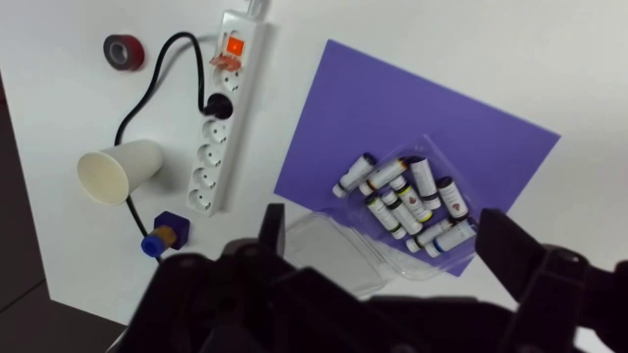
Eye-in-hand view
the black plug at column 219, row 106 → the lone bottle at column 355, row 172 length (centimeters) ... 21
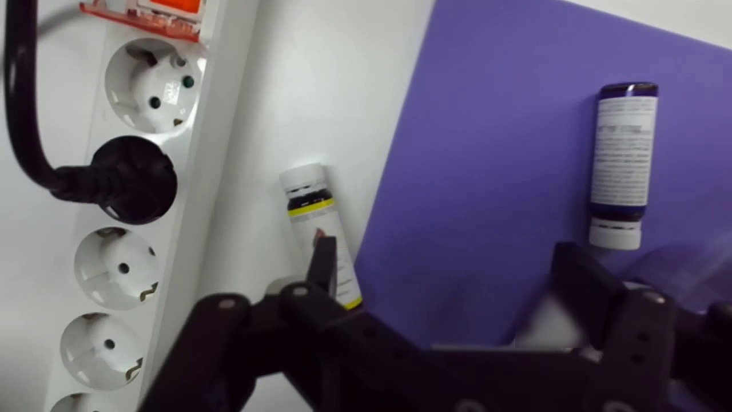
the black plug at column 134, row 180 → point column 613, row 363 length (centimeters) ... 18
